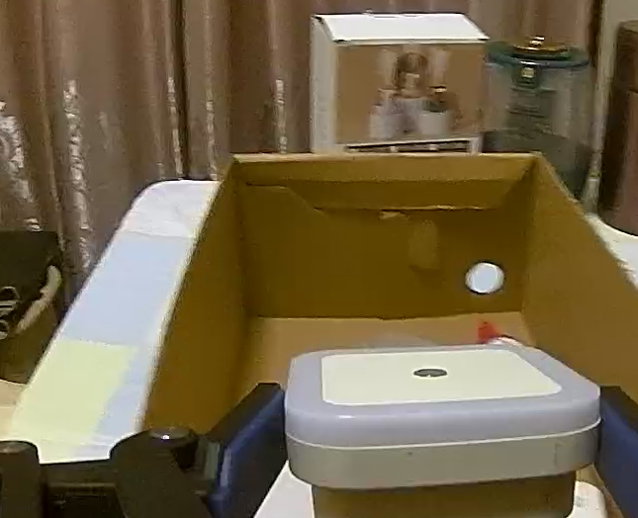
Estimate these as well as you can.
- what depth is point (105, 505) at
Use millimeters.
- About 95 millimeters.
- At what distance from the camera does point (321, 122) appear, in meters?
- About 0.651 meters.
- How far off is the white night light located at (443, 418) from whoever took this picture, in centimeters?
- About 12.4 centimeters.
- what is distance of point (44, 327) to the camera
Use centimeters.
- About 160.0 centimeters.
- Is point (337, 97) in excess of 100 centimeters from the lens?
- No.
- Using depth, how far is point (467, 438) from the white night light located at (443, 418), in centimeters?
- About 0.6 centimeters.
